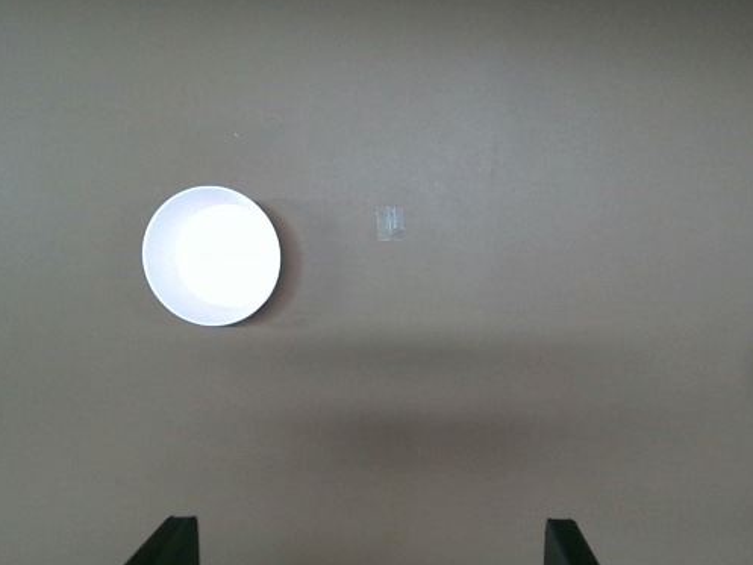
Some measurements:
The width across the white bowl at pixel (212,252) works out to 11.7 centimetres.
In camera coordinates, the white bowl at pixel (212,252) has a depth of 54.3 centimetres.
